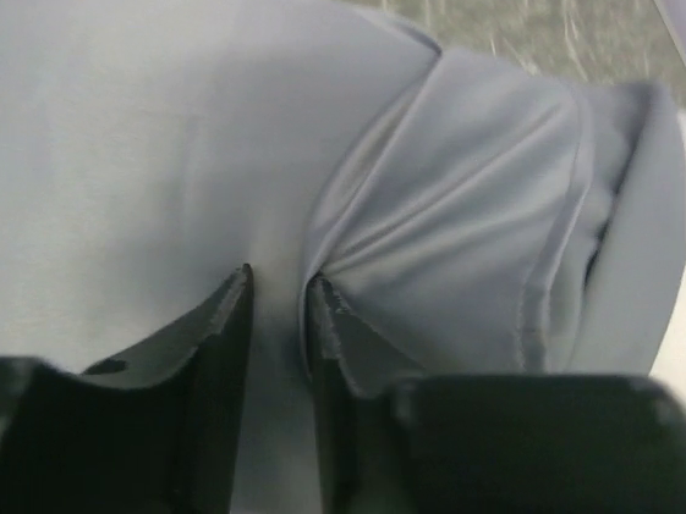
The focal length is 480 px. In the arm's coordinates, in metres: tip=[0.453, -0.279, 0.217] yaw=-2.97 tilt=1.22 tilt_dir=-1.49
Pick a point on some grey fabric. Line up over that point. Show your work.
Grey fabric: pixel (133, 128)
Where the gripper would land: (272, 287)
Gap right in the picture ≈ -0.053 m
Gap up in the picture ≈ 0.063 m
Picture right, in the arm's axes = (cos(yaw), sin(yaw)) = (cos(-2.97), sin(-2.97)) = (-0.985, -0.171)
Picture up, in the arm's axes = (-sin(yaw), cos(yaw)) = (0.171, -0.985)
Move = gap right × picture right + gap up × picture up = -0.053 × (-0.985, -0.171) + 0.063 × (0.171, -0.985) = (0.063, -0.053) m
New position = tip + move = (0.453, -0.279) + (0.063, -0.053) = (0.516, -0.332) m
Distance to move = √(0.063² + (-0.053)²) = 0.082 m
Lined up to begin with (within 0.02 m)? 0.082 ≥ 0.02, so no
